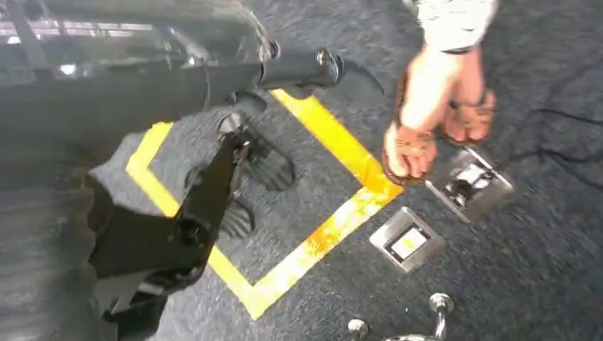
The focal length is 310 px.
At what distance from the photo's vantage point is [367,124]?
67.0cm

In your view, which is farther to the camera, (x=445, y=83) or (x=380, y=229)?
(x=380, y=229)

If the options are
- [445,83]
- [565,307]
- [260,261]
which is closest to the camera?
[445,83]

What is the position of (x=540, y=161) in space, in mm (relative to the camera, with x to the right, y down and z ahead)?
(434, -18, 560)

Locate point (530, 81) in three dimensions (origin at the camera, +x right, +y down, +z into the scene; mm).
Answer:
(402, -162, 541)

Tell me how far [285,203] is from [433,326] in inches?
18.03

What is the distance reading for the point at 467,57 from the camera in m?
0.447

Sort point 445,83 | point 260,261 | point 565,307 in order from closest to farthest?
point 445,83
point 565,307
point 260,261

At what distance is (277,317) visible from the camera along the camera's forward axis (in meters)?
0.886

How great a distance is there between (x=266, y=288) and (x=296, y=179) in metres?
0.350

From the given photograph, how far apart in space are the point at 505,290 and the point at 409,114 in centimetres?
45.1

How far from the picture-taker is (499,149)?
58.1cm

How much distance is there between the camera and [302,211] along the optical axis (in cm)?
77.9

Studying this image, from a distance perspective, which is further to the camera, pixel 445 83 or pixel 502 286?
pixel 502 286

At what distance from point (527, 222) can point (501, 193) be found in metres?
0.073

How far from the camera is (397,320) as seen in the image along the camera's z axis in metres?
0.740

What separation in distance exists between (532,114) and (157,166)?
971 millimetres

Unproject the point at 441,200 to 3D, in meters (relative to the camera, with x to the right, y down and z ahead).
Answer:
(0.285, 0.062, 0.643)

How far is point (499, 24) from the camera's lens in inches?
21.30

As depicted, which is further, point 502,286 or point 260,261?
point 260,261

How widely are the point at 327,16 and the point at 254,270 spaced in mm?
689

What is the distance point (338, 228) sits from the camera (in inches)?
29.56

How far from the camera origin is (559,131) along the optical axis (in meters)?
0.539
